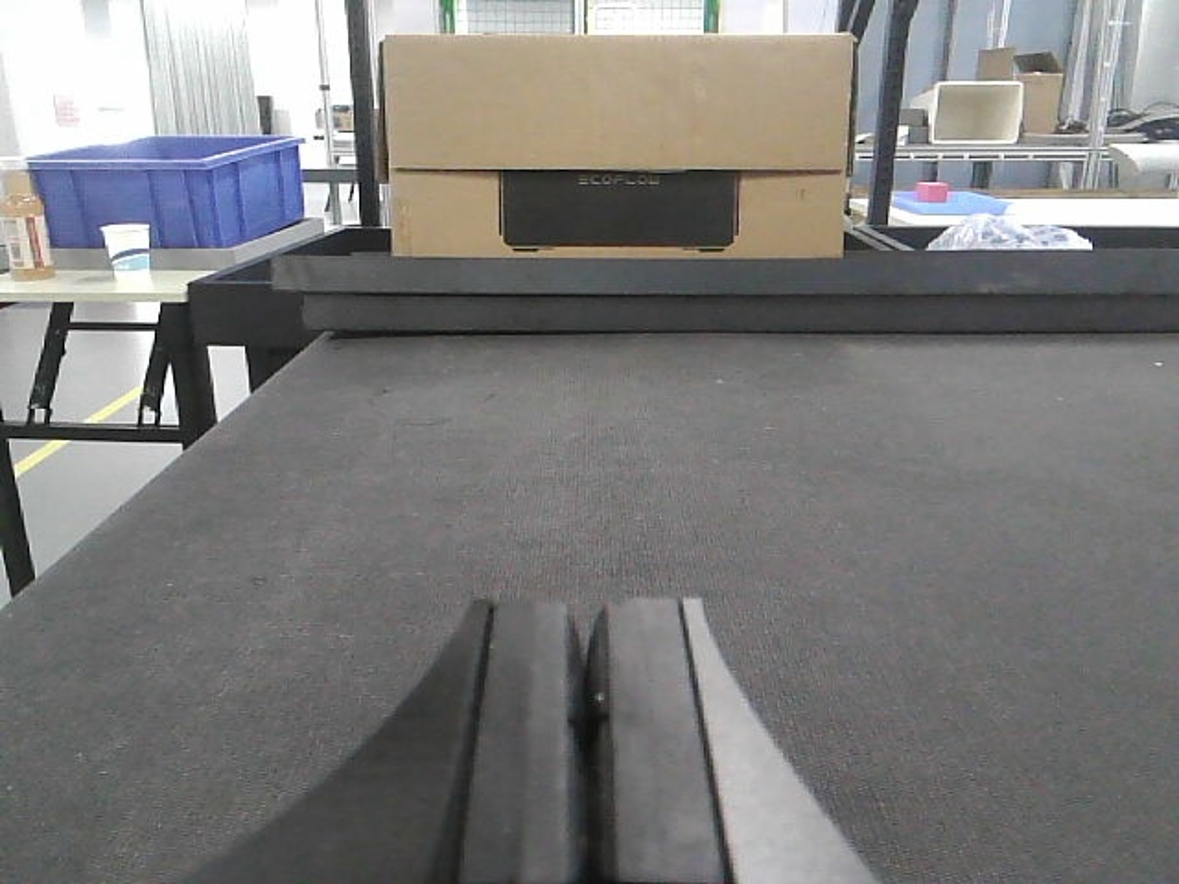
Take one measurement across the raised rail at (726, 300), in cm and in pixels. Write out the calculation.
Real size ≈ 7.3 cm
Opposite edges: (726, 259), (726, 331)
Size in pixels = 331 - 259 = 72 px
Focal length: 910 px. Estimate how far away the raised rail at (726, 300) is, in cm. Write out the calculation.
Depth = focal length × real size / size in pixels = 910 × 7.3 / 72 = 92.3 cm
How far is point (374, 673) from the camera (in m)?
0.39
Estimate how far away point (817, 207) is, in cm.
92.1
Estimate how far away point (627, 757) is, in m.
0.08
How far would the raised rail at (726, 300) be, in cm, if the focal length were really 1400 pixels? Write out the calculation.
Depth = focal length × real size / size in pixels = 1400 × 7.3 / 72 = 141.9 cm
